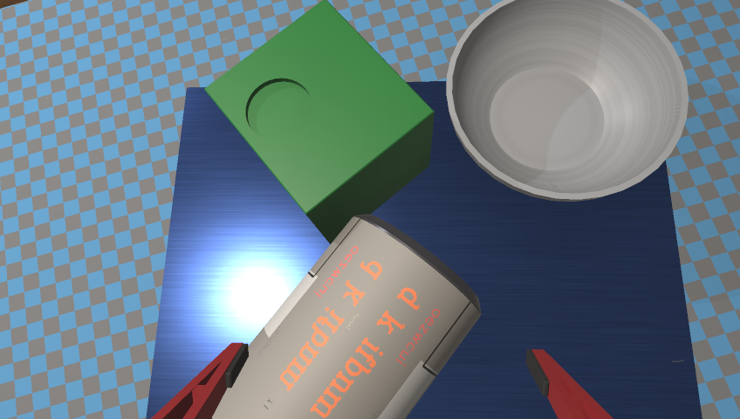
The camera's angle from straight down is 16 degrees.
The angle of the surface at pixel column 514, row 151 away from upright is 88 degrees.
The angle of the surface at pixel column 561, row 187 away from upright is 41 degrees.
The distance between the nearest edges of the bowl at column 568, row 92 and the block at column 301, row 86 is 1.3 cm.
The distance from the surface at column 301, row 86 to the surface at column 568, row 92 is 15.6 cm.
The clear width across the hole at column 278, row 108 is 3.0 cm.
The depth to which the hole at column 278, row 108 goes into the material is 0.3 cm.
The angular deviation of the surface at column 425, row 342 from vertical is 50 degrees.
